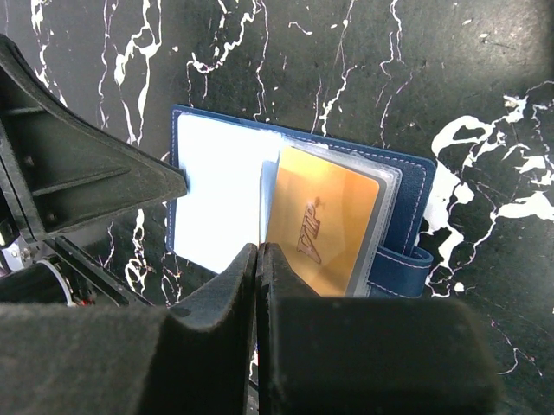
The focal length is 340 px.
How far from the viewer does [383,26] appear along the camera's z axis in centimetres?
13.9

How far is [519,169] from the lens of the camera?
0.128m

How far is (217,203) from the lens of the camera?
0.208 metres

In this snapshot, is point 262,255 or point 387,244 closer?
point 262,255

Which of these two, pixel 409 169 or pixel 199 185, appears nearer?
pixel 409 169

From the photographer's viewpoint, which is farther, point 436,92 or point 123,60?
point 123,60

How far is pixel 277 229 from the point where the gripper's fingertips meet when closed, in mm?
36

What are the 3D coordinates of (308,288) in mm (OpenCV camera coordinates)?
(9, 21, 94)

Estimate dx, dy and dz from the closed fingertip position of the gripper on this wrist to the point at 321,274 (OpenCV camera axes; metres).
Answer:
(0.031, 0.016, 0.025)

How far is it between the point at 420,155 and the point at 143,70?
0.180m

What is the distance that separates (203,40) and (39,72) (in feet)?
0.630

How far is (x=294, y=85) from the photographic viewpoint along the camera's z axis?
0.548 ft

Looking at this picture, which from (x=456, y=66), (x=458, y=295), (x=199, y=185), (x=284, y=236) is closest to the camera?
(x=456, y=66)

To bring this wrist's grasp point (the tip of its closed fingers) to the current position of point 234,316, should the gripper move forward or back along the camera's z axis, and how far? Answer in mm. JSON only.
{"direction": "back", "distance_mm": 75}

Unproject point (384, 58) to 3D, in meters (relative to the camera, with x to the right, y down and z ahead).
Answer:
(0.045, -0.064, 0.142)

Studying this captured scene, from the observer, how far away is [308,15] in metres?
0.154

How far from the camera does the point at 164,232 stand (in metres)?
0.256

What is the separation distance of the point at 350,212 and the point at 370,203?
0.41 inches

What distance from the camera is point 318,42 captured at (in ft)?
0.509

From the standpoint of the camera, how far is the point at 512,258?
13.7cm

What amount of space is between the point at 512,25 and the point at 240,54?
0.394 ft

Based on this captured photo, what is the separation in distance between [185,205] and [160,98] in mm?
71

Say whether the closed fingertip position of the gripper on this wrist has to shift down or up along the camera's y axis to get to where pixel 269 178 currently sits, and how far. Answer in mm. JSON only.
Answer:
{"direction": "up", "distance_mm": 34}

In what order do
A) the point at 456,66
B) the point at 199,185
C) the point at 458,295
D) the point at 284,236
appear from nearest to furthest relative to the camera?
the point at 456,66, the point at 458,295, the point at 284,236, the point at 199,185

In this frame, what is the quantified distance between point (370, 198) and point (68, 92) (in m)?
0.261

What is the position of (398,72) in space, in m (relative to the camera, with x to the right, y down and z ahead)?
(0.050, -0.058, 0.141)

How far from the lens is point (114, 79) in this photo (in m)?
0.239
